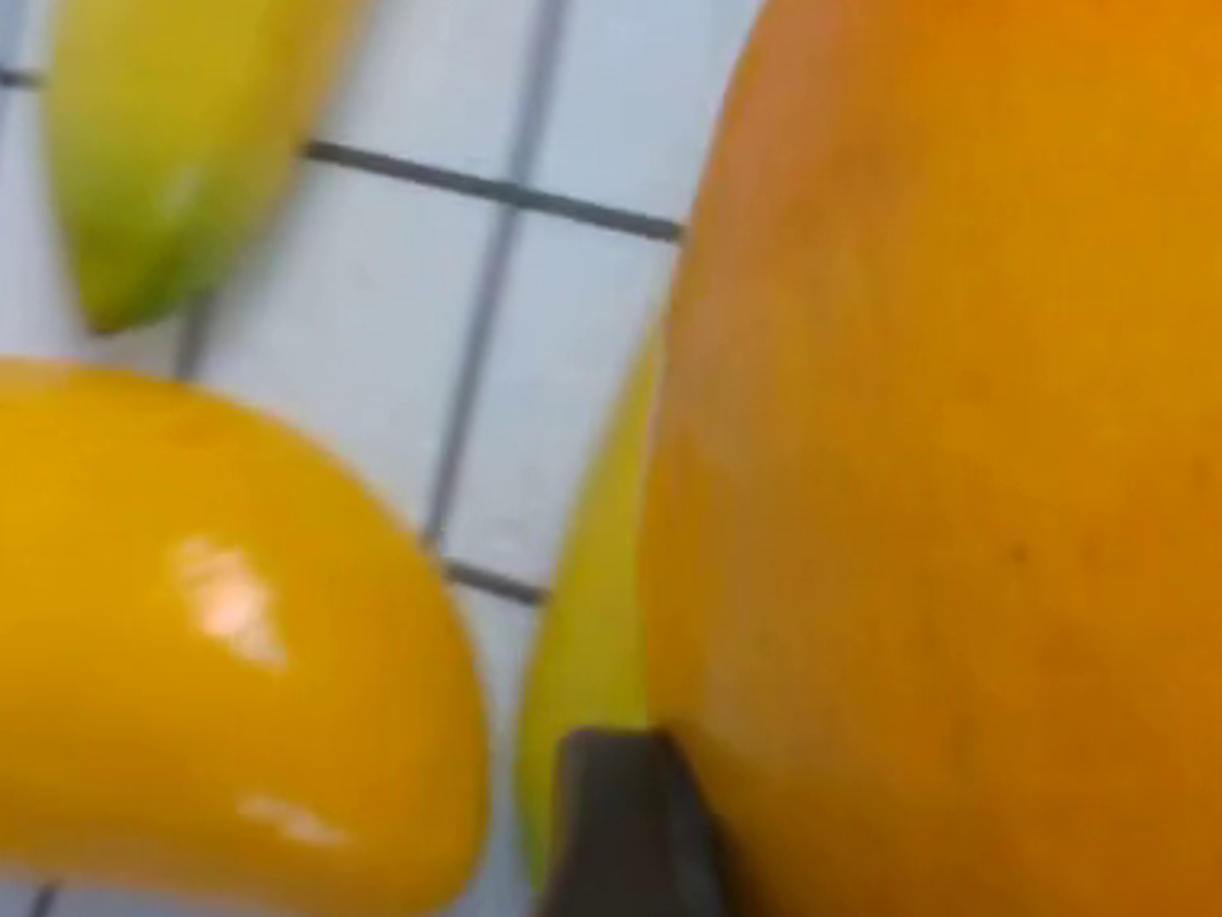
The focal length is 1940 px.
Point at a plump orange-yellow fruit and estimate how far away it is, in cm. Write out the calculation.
Location: (8, 616)
Opposite edges: (12, 870), (81, 367)
Size in pixels = sqrt((81 - 12)^2 + (870 - 367)^2) = 508 px
True size: about 5.7 cm
Distance from the camera = focal length * true size / size in pixels = 1940 * 5.7 / 508 = 21.8 cm
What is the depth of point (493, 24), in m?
0.231
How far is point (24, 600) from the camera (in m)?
0.201
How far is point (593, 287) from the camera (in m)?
0.226
